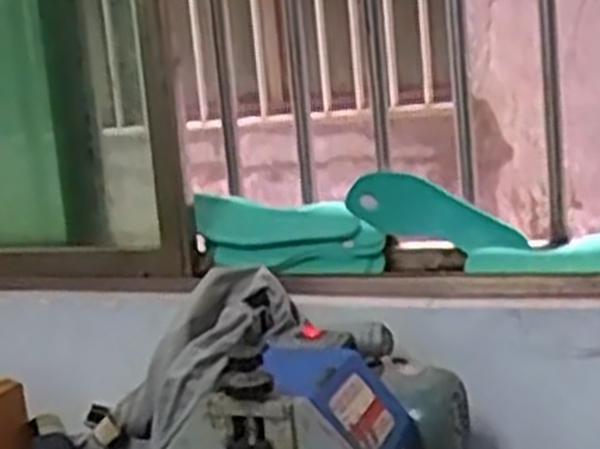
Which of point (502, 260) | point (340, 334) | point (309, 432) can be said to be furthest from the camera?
point (502, 260)

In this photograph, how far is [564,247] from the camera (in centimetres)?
129.1

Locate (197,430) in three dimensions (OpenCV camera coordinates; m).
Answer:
(-0.090, 0.180, 0.892)

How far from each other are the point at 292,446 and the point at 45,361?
0.53 metres

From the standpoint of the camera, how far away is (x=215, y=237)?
4.485 ft

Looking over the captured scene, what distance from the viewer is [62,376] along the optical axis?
4.268 feet

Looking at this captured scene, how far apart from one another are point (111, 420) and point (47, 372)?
0.12 metres

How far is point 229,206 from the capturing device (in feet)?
4.62

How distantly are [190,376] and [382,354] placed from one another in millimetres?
213

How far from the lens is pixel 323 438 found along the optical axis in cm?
86.2

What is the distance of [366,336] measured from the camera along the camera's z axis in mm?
1143

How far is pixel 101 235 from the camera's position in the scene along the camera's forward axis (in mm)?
1411

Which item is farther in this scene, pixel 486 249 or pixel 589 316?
pixel 486 249

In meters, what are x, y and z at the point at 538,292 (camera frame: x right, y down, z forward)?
(0.271, 0.077, 1.189)

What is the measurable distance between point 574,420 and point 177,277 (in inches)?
20.69

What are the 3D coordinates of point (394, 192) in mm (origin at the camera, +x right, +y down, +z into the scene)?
(124, -42, 1369)

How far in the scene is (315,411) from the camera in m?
0.86

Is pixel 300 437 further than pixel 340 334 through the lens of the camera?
No

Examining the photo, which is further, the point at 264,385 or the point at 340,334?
the point at 340,334

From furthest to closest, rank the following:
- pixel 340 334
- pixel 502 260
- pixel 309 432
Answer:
pixel 502 260 → pixel 340 334 → pixel 309 432

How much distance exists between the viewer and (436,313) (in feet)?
3.89

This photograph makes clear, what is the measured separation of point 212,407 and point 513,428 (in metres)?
0.43

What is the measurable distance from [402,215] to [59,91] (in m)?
0.48
